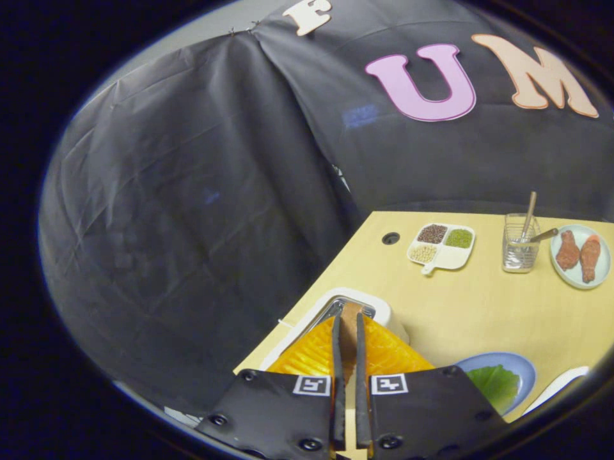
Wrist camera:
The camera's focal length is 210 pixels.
Input: Which of the pale wooden table located at column 481, row 306 or the toaster located at column 383, row 312 is the shorter distance from the camera?
Output: toaster
Input: Depth estimate for the brown bread slice located at column 350, row 329, please. In centimetres, please. Just the number.
Output: 12
Input: From the camera, how far is pixel column 392, row 299? In centimetres, please. Just the number.
Output: 40
Input: Say how far pixel column 297, row 197 is from the pale wooden table located at column 481, row 306. In centimetres, please. Just the number.
Output: 67
Input: What distance is pixel column 297, row 197 from the camera at? In centimetres, please. Just the number.
Output: 75
Input: Camera distance of pixel column 436, row 308? In centimetres, please. Just the number.
Output: 33
Input: Pixel column 214, row 241 or pixel column 351, row 329, farther from camera?
Output: pixel column 214, row 241
